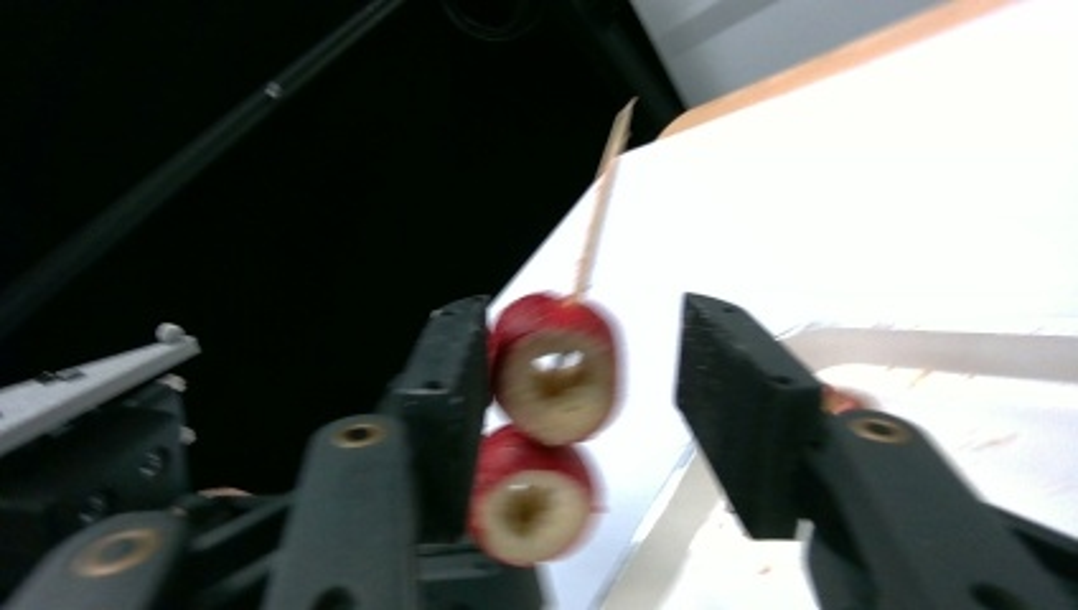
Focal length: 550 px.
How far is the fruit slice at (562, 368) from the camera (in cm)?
8.8
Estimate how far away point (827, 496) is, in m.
0.062
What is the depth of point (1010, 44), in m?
0.272
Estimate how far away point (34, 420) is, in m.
0.122
